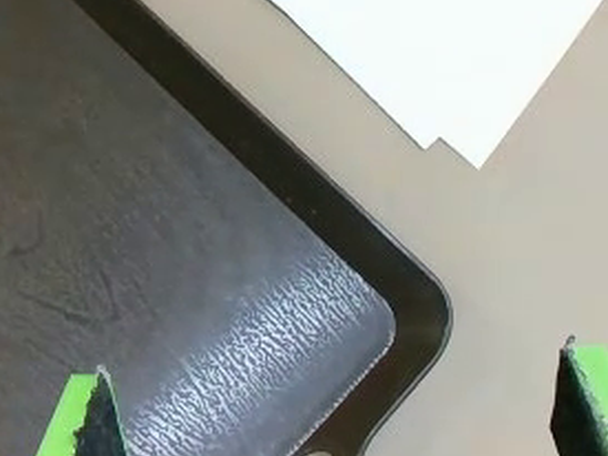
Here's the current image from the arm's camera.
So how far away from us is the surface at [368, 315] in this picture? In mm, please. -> 419 mm
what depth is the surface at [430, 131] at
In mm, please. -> 465 mm
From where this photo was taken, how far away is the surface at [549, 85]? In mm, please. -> 494 mm
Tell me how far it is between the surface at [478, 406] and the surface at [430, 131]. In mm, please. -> 161 mm
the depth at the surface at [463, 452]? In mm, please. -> 411 mm
